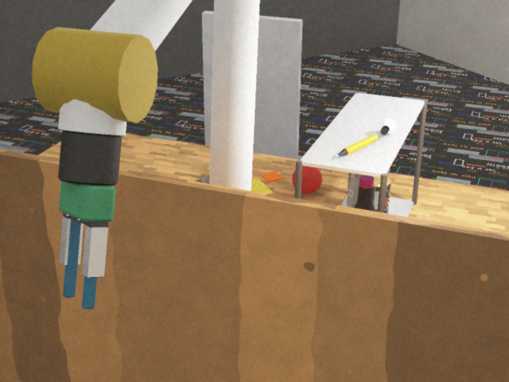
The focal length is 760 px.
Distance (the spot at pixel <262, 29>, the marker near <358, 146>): 2.24 m
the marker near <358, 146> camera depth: 1.57 m
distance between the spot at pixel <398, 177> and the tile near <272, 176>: 0.35 m
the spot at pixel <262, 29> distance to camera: 3.70 m
